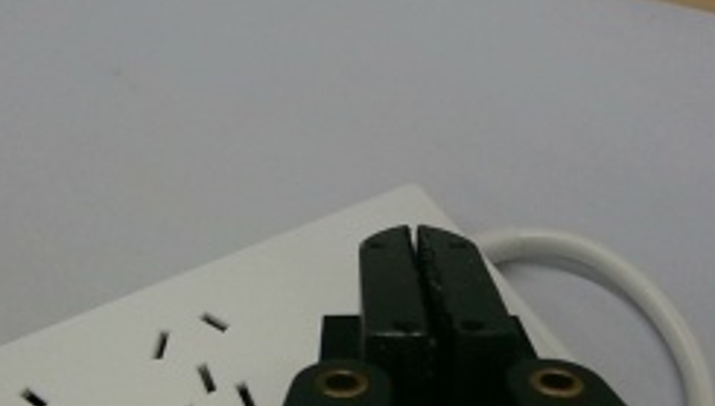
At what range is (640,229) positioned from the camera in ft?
0.658

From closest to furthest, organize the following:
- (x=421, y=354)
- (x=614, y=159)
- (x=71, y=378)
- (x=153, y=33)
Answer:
1. (x=421, y=354)
2. (x=71, y=378)
3. (x=614, y=159)
4. (x=153, y=33)

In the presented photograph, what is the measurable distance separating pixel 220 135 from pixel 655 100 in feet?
0.555

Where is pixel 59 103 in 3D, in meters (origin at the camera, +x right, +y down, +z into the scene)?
(-0.125, -0.042, 0.269)

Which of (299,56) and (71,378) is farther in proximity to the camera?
(299,56)

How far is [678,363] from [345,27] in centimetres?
20.6

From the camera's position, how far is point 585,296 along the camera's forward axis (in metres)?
0.183

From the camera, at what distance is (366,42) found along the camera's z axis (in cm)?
29.1

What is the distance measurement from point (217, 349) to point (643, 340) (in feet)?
0.373

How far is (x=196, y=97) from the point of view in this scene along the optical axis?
0.873 ft

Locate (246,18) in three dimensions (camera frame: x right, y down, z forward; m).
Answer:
(-0.054, -0.089, 0.313)

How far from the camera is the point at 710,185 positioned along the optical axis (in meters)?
0.213

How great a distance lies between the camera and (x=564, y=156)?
228mm

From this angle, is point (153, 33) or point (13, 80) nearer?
point (13, 80)

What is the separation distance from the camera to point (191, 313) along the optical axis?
15.6 centimetres

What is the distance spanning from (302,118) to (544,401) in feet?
0.653

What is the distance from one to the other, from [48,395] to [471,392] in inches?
4.32

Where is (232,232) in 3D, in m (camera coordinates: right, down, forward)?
(-0.041, 0.010, 0.209)

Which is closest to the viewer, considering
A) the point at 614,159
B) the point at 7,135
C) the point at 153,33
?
the point at 614,159

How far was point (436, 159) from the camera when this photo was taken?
230 millimetres

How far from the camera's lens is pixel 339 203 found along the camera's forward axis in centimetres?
21.6

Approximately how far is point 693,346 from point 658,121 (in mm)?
106
